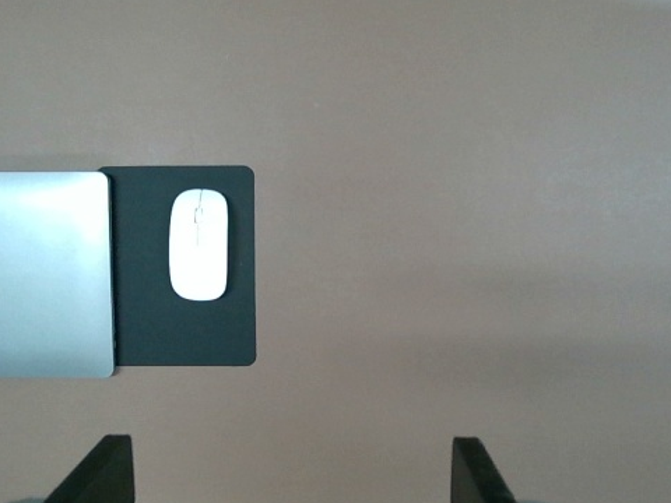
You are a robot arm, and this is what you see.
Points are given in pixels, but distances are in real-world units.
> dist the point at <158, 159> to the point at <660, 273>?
Approx. 53.5 centimetres
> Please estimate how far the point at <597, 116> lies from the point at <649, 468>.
Approx. 38.1 centimetres
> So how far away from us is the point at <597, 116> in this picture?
Approx. 56.1 centimetres
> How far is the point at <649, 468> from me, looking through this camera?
Approx. 58.3 centimetres
